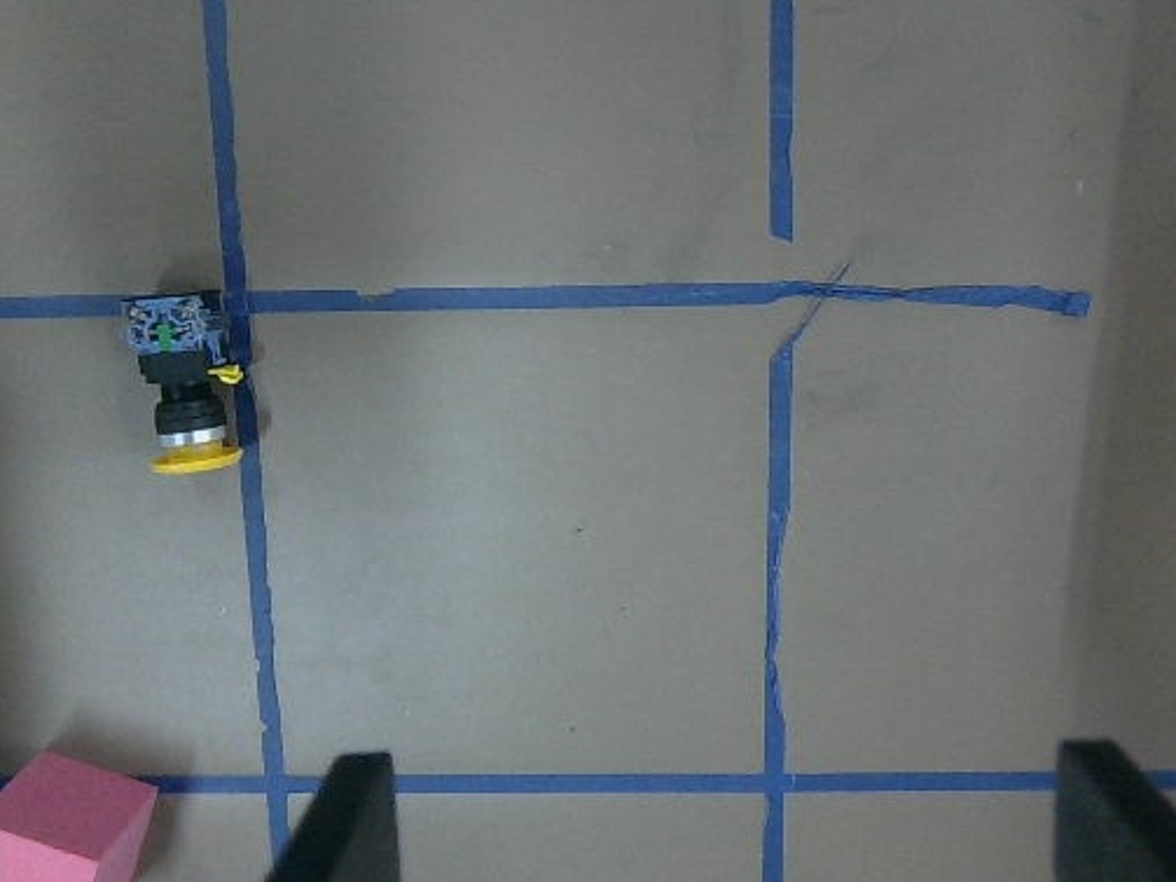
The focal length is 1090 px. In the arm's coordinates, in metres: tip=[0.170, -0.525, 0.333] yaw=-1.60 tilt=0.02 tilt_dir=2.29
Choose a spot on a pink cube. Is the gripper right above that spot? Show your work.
Pink cube: at (54, 843)
Where the gripper would land: (683, 422)
Offset right in the image ≈ -0.276 m
Offset up in the image ≈ -0.172 m
Image right, in the arm's axes = (cos(yaw), sin(yaw)) = (cos(-1.60), sin(-1.60)) = (-0.029, -1.000)
Image up, in the arm's axes = (-sin(yaw), cos(yaw)) = (1.000, -0.029)
Move = offset right * image right + offset up * image up = -0.276 * (-0.029, -1.000) + (-0.172) * (1.000, -0.029) = (-0.164, 0.281) m
Goal = tip + move = (0.170, -0.525) + (-0.164, 0.281) = (0.006, -0.244) m
Distance to move = sqrt((-0.164)^2 + 0.281^2) = 0.325 m
Lined up (within 0.02 m)? 0.325 >= 0.02, so no
